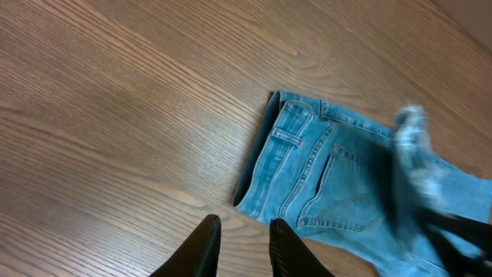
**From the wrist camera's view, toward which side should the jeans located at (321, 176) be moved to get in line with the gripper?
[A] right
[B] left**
[B] left

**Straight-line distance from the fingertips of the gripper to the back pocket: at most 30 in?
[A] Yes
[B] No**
[A] Yes

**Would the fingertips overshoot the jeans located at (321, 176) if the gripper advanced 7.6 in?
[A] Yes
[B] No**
[B] No

